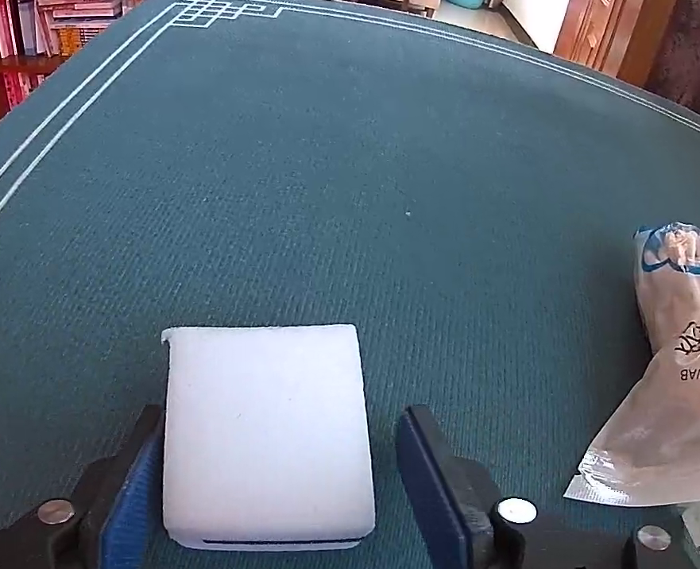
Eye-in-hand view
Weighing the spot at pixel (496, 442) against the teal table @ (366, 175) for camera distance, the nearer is the spot at pixel (496, 442).
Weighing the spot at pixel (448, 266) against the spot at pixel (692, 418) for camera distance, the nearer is the spot at pixel (692, 418).
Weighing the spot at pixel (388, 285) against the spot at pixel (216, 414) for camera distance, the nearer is the spot at pixel (216, 414).
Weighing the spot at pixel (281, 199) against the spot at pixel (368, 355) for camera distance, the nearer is the spot at pixel (368, 355).
